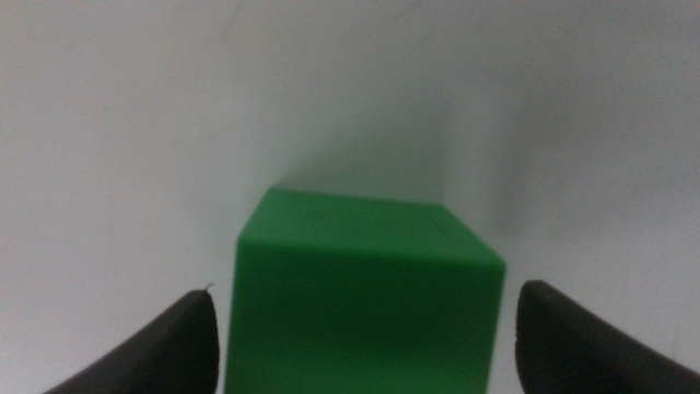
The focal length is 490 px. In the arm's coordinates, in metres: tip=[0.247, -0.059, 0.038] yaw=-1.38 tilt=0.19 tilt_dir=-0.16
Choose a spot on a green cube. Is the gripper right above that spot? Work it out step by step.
Green cube: pixel (366, 296)
Going straight down, the gripper lands at: (370, 318)
Offset right in the image ~ -0.002 m
Offset up in the image ~ 0.013 m
Image right, in the arm's axes = (cos(yaw), sin(yaw)) = (cos(-1.38), sin(-1.38)) = (0.190, -0.982)
Image up, in the arm's axes = (-sin(yaw), cos(yaw)) = (0.982, 0.190)
Move = offset right * image right + offset up * image up = -0.002 * (0.190, -0.982) + 0.013 * (0.982, 0.190) = (0.012, 0.004) m
Goal = tip + move = (0.247, -0.059) + (0.012, 0.004) = (0.259, -0.055) m
Length of the move = sqrt(0.012**2 + 0.004**2) = 0.013 m
Lined up (within 0.02 m)? 0.013 < 0.02, so yes
